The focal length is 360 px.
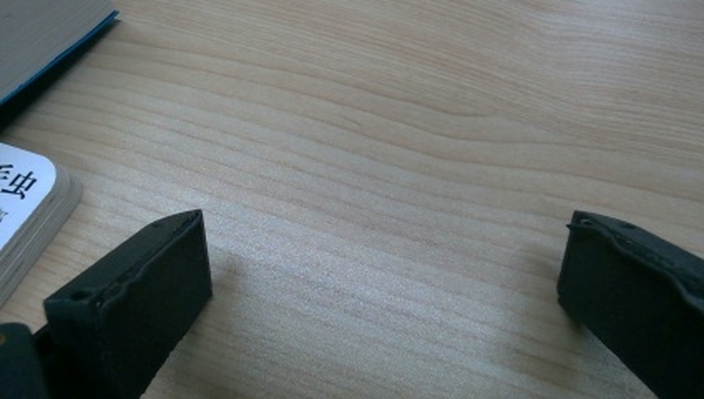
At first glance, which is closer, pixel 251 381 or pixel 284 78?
pixel 251 381

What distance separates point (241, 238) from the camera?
10.2 centimetres

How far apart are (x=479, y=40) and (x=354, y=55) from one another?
0.048 meters

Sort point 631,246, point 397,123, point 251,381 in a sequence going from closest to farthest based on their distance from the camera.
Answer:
point 631,246 < point 251,381 < point 397,123

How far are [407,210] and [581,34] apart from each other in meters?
0.104

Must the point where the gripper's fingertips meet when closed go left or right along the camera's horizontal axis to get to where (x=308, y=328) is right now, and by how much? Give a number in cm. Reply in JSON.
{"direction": "left", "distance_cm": 2.0}

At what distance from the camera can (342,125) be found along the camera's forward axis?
119mm

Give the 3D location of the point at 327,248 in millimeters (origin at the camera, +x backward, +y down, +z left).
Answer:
(-100, 14, 6)

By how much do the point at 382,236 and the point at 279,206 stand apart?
3.1cm

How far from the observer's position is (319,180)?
110mm

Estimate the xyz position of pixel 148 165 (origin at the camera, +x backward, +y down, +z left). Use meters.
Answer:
(-0.113, -0.011, 0.064)

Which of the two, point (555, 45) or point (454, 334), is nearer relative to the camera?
point (454, 334)

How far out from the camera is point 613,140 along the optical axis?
0.116 meters

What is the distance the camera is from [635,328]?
65 millimetres

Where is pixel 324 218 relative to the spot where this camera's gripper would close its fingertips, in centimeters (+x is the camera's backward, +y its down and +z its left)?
(0.8, -0.1, 1.7)

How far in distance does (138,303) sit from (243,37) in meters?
0.112

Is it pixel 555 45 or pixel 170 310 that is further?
pixel 555 45

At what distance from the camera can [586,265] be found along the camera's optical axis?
0.244 feet

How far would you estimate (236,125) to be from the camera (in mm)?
119

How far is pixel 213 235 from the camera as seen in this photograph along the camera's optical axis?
10.2 centimetres

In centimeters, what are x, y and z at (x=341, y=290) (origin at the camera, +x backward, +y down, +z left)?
(-9.5, 2.4, 0.3)

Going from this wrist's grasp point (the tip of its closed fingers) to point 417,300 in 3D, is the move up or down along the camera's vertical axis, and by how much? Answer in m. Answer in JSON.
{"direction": "down", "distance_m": 0.020}

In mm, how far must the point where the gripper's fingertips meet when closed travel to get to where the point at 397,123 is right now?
33

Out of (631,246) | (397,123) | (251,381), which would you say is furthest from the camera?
(397,123)

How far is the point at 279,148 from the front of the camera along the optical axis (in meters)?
0.115

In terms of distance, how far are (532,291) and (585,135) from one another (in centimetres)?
5.8

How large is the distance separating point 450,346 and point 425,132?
6.5 centimetres
